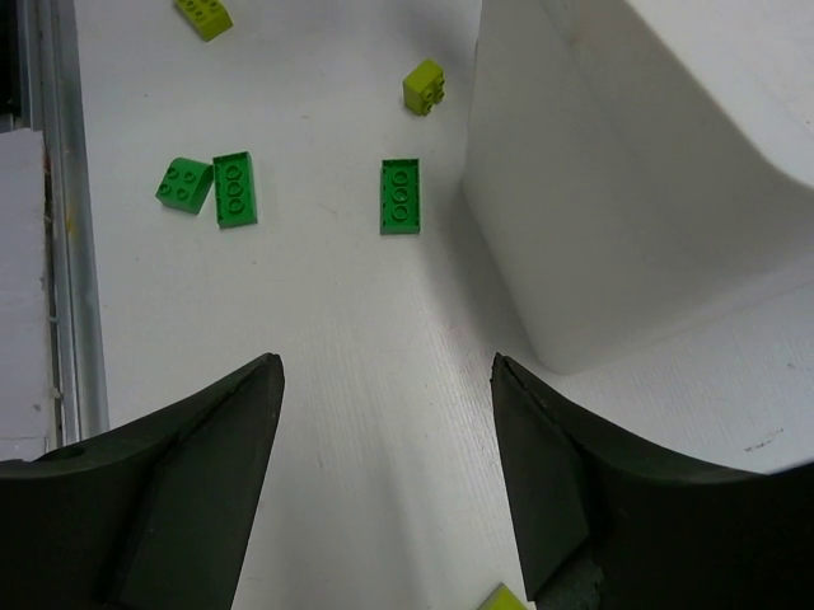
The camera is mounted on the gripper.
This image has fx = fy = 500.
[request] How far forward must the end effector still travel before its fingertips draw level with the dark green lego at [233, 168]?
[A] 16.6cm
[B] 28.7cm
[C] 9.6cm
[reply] [B] 28.7cm
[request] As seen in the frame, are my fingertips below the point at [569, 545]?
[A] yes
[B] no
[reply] [B] no
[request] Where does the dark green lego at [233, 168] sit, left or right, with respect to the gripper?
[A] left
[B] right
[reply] [A] left
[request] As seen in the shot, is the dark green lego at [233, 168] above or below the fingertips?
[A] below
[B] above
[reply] [B] above
